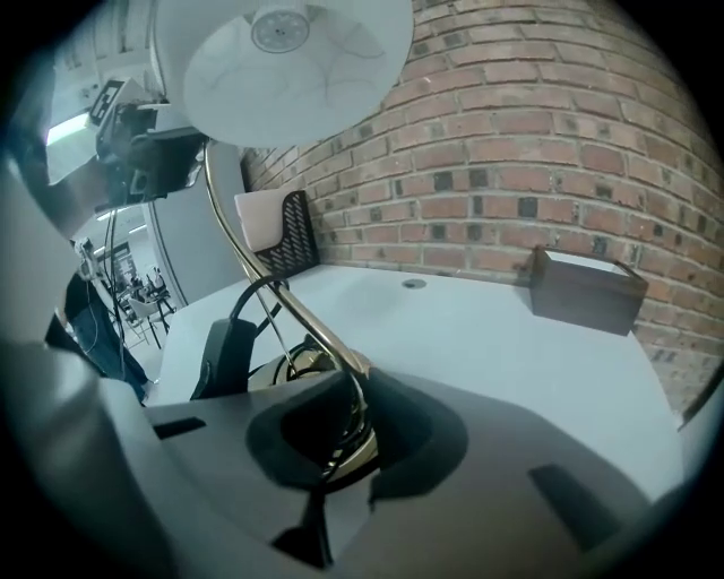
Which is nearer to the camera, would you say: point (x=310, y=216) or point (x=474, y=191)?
point (x=474, y=191)
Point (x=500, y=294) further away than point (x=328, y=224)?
no
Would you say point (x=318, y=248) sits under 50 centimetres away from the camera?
no
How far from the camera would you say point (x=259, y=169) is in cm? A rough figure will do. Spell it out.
seventy-three centimetres
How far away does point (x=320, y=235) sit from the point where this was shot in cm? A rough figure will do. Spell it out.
sixty-five centimetres
